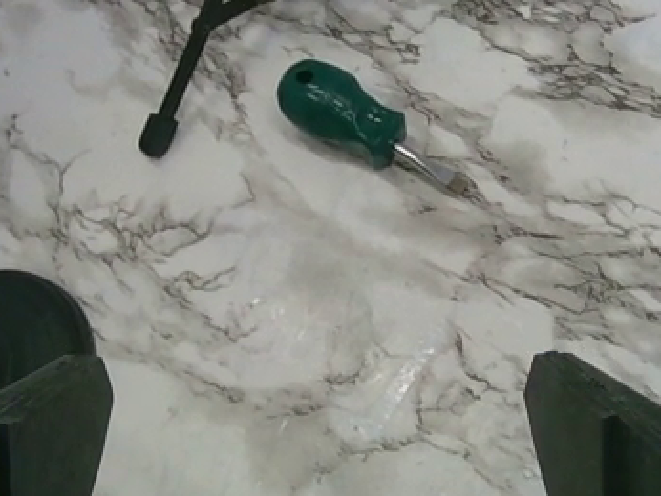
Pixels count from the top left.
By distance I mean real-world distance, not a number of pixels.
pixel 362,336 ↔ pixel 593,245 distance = 4 in
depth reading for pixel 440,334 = 12 in
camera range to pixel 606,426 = 4 in
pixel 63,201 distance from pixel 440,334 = 8 in
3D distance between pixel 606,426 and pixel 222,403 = 9 in
